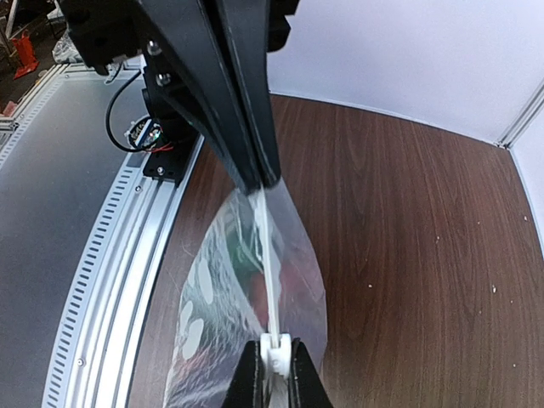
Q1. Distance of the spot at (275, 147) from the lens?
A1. 3.4in

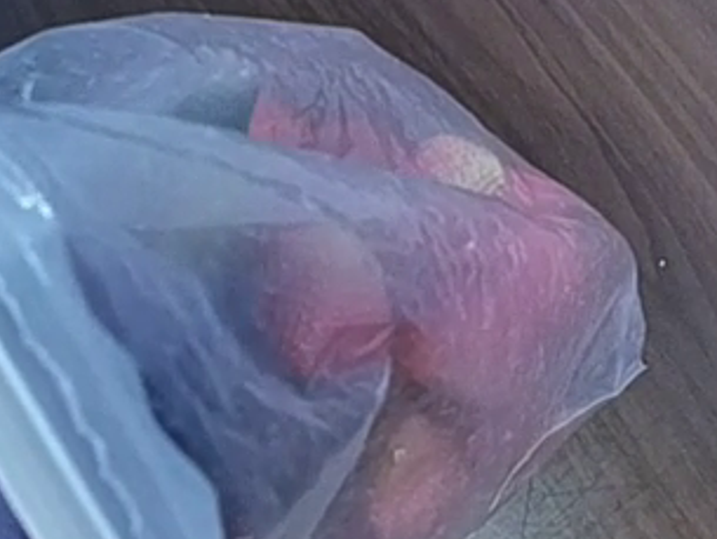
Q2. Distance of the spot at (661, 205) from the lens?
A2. 12.2in

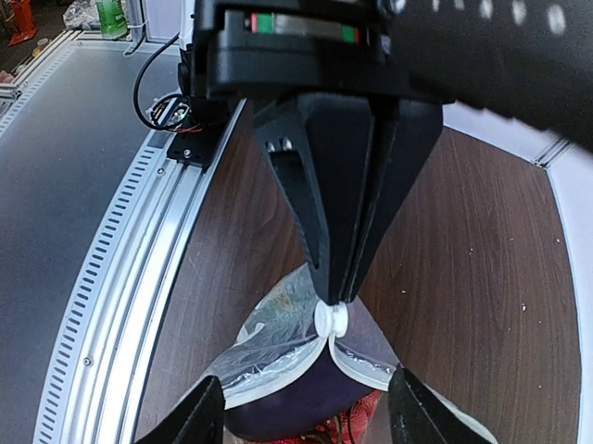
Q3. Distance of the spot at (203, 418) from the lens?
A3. 2.8in

